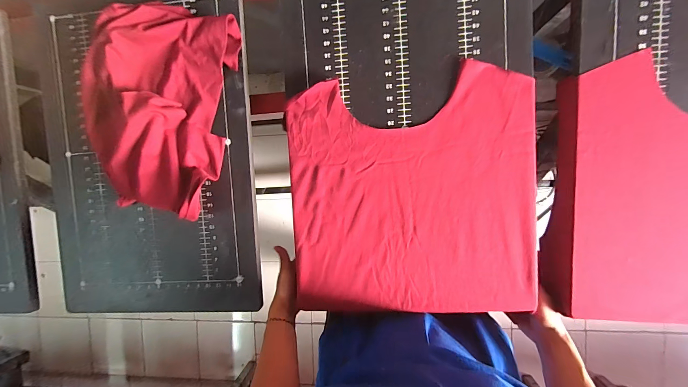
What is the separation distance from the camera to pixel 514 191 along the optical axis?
1.542 feet

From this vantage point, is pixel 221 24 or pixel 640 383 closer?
pixel 221 24

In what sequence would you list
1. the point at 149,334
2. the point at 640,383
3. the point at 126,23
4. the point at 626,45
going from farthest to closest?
the point at 149,334 > the point at 640,383 > the point at 126,23 > the point at 626,45

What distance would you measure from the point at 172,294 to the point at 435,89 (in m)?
0.60

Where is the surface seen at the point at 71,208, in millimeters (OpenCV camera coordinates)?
(-538, 29, 585)

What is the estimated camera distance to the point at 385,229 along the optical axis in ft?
1.65

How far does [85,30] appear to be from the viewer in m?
0.55

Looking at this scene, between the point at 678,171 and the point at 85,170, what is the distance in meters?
1.03

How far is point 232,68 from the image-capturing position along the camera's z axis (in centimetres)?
51.0

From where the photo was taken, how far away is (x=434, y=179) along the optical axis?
486 mm

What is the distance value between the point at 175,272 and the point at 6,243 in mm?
395

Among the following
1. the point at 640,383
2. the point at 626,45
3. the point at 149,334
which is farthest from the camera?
the point at 149,334

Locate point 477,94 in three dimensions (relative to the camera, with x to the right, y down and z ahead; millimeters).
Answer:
(209, -154, 464)

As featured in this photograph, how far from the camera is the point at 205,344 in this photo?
64.80 inches

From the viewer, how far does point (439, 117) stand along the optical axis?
475mm

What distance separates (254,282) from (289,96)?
33.8 centimetres

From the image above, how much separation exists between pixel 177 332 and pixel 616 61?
6.775 feet

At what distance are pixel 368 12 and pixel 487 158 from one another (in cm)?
30.4

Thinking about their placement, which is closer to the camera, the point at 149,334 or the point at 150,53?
the point at 150,53

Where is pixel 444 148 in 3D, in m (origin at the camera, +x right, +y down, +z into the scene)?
(0.163, -0.072, 0.479)

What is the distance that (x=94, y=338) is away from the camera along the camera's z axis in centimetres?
179.2

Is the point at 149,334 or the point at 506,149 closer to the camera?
the point at 506,149

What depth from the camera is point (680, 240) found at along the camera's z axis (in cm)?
47.7
